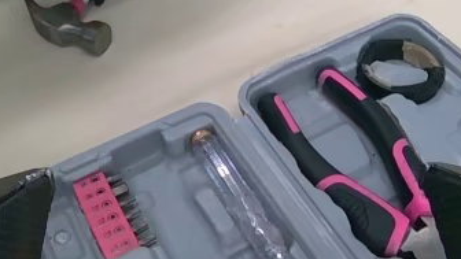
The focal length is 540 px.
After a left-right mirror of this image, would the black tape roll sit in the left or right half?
left
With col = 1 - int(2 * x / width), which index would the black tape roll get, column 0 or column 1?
column 0
